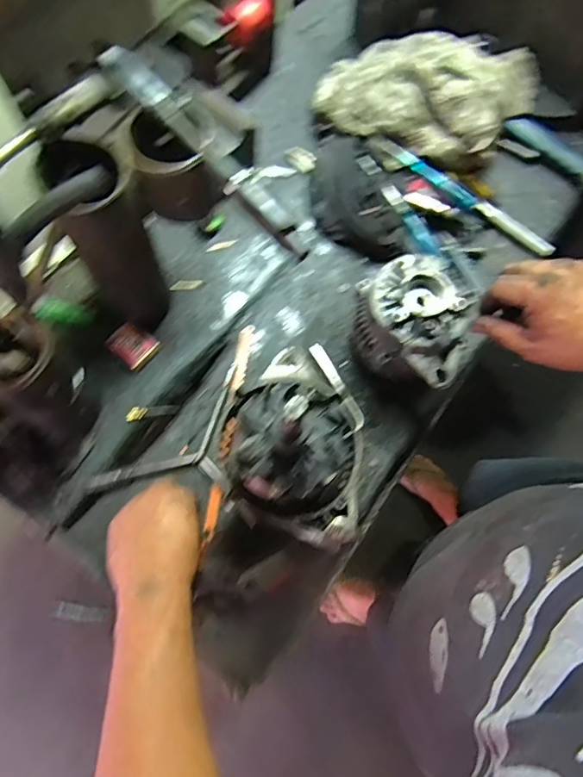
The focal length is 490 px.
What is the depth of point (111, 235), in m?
0.513
